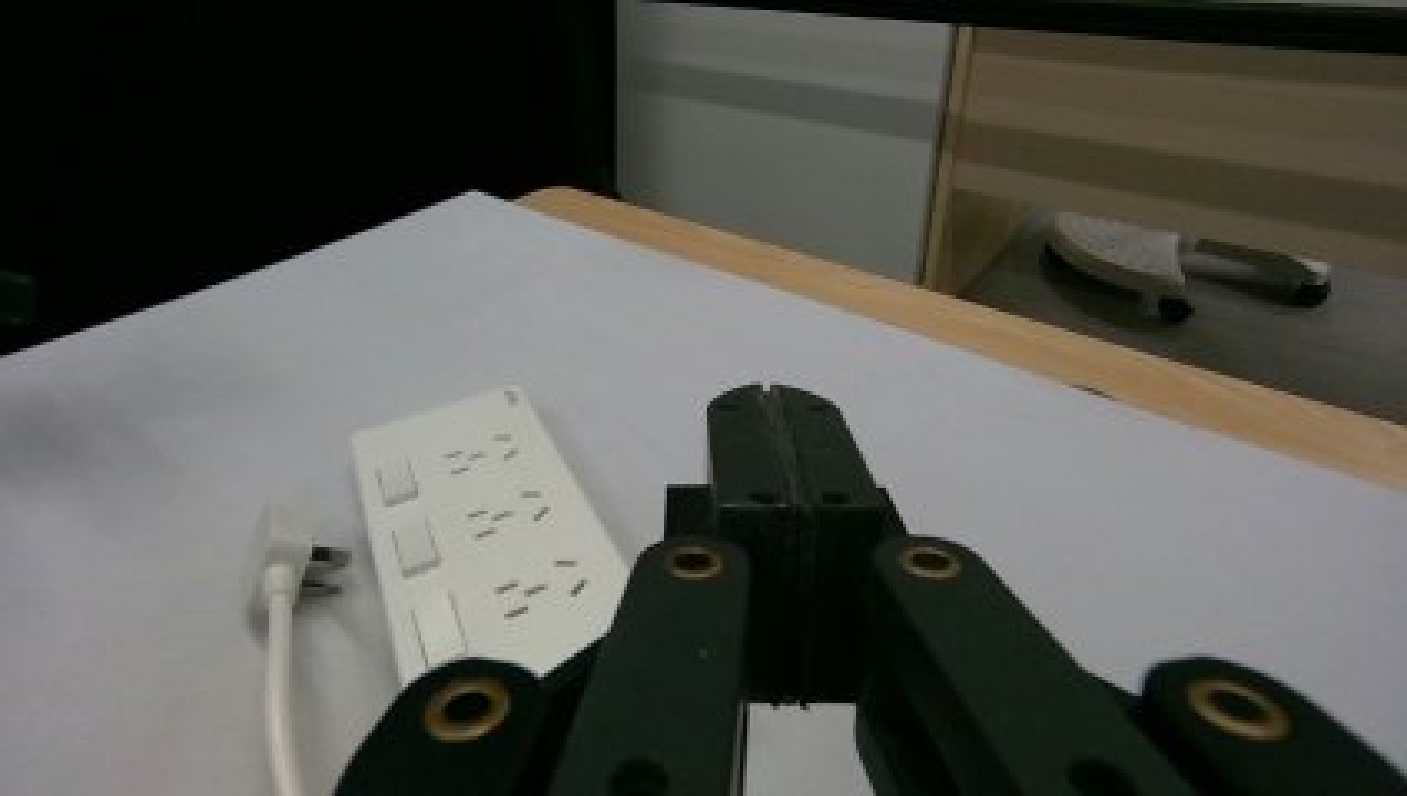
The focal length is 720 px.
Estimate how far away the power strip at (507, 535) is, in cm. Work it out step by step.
Actual span ≈ 8.5 cm
Edge pixels: (377, 564), (594, 516)
Apparent span = √((594 − 377)² + (564 − 516)²) = 222 px
Distance = focal length × actual span ÷ apparent span = 720 × 8.5 ÷ 222 = 27.6 cm
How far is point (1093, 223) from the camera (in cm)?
180.9
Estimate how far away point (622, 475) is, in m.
0.350
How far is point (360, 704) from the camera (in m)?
0.254
